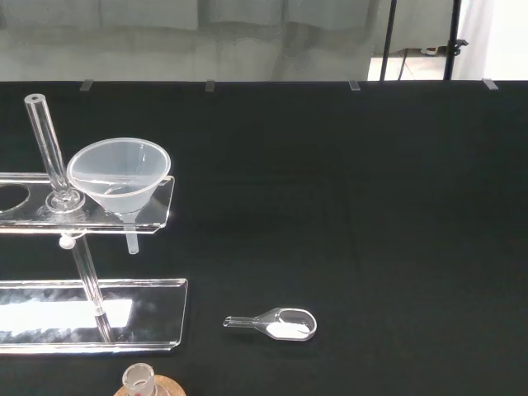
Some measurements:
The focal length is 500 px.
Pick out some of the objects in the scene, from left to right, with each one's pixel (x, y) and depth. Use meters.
- clear acrylic funnel stand: [87, 314], 0.597 m
- clear glass weighing scoop: [122, 175], 0.507 m
- clear glass weighing scoop: [278, 323], 0.583 m

